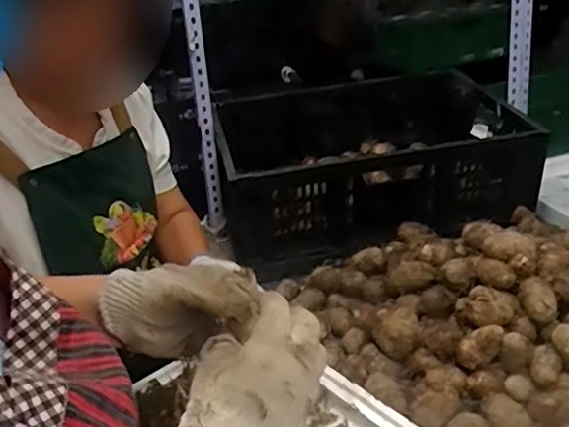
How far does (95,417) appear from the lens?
36.5cm

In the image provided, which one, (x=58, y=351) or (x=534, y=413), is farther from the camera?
(x=534, y=413)

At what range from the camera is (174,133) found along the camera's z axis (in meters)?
1.975

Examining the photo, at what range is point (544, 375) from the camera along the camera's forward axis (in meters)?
0.728

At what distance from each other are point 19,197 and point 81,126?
22.1cm

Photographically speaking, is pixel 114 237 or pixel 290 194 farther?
pixel 290 194

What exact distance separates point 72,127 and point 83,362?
2.097 ft

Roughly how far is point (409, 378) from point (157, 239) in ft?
1.615

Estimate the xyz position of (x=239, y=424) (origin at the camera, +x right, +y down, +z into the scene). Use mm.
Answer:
(-32, 149, 421)

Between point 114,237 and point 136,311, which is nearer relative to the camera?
point 136,311

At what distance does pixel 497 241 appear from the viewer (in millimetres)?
866

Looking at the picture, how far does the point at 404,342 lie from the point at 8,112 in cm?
62.3

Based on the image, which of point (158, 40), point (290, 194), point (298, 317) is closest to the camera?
point (298, 317)

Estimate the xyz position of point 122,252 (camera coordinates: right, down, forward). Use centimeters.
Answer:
(-24.2, 5.9, 89.5)

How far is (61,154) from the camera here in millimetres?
849

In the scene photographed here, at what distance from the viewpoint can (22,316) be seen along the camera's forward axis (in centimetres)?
40.8

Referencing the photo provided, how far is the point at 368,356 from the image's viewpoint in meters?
0.883

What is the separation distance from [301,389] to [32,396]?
187 millimetres

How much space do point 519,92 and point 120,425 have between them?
1.382 meters

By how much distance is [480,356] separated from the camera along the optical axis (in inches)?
29.72

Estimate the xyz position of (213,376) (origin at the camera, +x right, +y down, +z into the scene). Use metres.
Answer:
(-0.052, 0.121, 0.443)

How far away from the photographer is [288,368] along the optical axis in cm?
43.7

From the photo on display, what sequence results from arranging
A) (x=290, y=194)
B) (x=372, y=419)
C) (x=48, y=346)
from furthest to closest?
(x=290, y=194) → (x=372, y=419) → (x=48, y=346)
